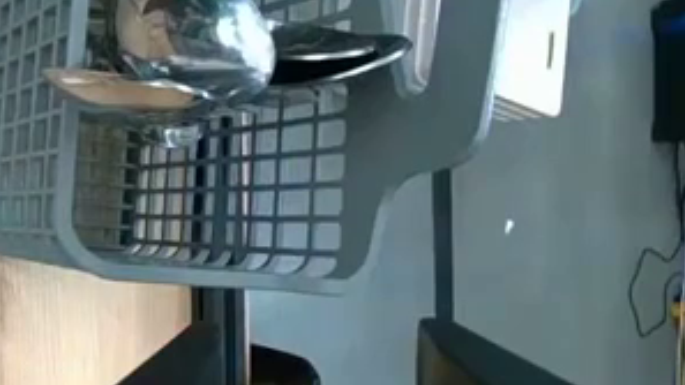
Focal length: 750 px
Along the camera's viewing axis, the point at (635, 217) is 8.6 ft out.
From the camera's viewpoint, the closer of the point at (14, 220) and the point at (610, 97) is the point at (14, 220).
Relative to the camera, the point at (633, 243) sits at a depth of 8.5 ft.
Along the camera's viewing axis, the point at (485, 14) is 0.7 ft out.
As for the point at (148, 157) and the point at (524, 194), the farther away is the point at (524, 194).
The real-world distance between the point at (633, 243) and the point at (148, 157) is approximately 8.2 ft.
